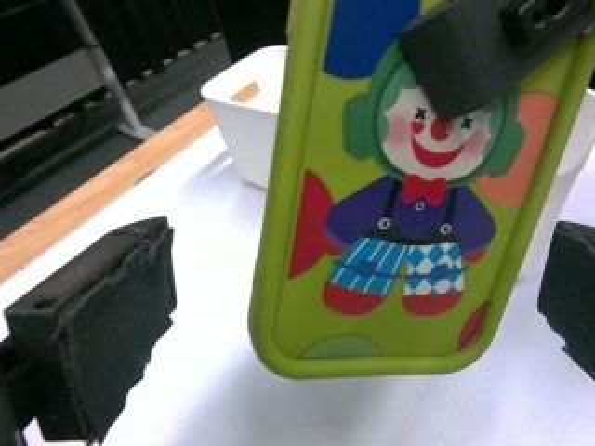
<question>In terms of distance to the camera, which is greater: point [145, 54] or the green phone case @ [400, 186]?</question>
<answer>Point [145, 54], I'd say.</answer>
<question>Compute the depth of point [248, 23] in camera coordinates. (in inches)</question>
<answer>It's 53.2 in away.</answer>
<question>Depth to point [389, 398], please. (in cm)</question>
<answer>Maybe 22.5 cm.</answer>
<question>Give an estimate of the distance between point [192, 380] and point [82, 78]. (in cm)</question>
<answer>Straight line: 167.7 cm.</answer>
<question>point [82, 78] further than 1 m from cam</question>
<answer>yes</answer>
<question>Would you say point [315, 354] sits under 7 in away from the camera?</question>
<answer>yes</answer>
